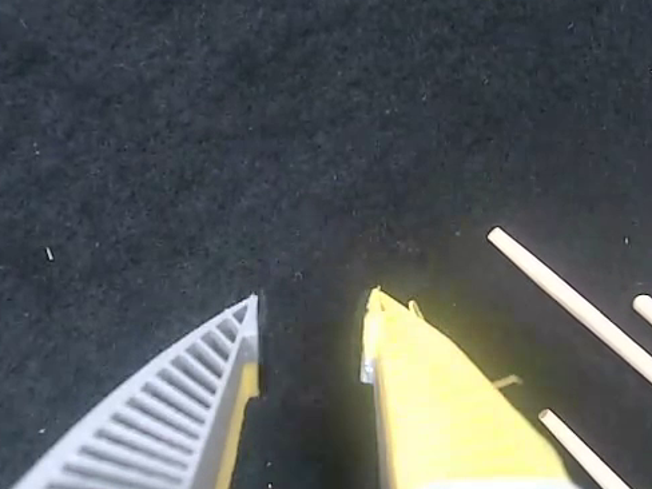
Operator: Say whether the point at [181, 354] sits closer to the lens than the point at [441, 134] does.
A) No
B) Yes
Robot: B
Operator: Guess how far the point at [179, 11] is from the lens.
A) 0.096 metres
B) 0.177 metres
Robot: B
Operator: Work out whether the point at [10, 203] or the point at [78, 470] is the more distant one.
A) the point at [10, 203]
B) the point at [78, 470]
Robot: A
Operator: Report the depth value at the point at [346, 433].
A) 0.373 metres
B) 0.245 metres
C) 0.105 metres
D) 0.160 metres
Robot: D
Operator: How far is the point at [111, 136] from where the picture was taken?
A) 0.113 metres
B) 0.246 metres
C) 0.167 metres
Robot: C
